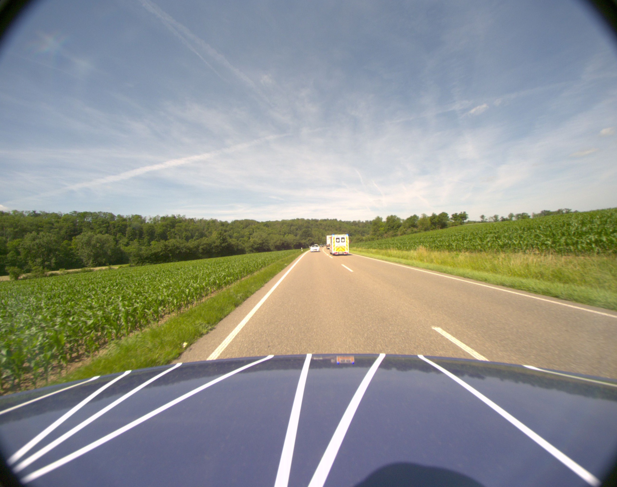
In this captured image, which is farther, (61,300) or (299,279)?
(61,300)

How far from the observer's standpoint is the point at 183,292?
389 inches

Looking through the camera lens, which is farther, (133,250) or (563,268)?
(133,250)

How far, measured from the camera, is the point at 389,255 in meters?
22.9

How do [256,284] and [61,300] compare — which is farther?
[61,300]

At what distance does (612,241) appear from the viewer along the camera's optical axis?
8.95 meters

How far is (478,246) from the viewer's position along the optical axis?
1498 cm

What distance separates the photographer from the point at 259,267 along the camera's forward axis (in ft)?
63.0

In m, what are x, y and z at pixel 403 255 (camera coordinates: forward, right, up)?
(20.53, 8.92, -0.91)

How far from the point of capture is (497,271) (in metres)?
9.51

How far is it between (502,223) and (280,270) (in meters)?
46.2

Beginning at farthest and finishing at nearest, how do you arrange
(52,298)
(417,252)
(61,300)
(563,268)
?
(417,252) > (52,298) > (61,300) > (563,268)

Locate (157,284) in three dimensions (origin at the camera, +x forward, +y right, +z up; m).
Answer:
(14.18, -9.93, -2.53)

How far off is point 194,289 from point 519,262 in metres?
14.2

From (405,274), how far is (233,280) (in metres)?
9.57

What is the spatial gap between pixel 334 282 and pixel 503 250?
37.4ft

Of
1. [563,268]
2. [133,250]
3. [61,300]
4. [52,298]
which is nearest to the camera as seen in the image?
[563,268]

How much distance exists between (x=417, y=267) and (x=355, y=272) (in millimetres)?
3907

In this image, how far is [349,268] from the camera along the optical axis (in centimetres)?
1422

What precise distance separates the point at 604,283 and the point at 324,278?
8637 mm

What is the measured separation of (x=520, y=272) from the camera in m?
8.76

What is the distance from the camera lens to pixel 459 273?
9.59 m

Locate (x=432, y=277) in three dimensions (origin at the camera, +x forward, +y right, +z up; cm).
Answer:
(968, 551, -142)
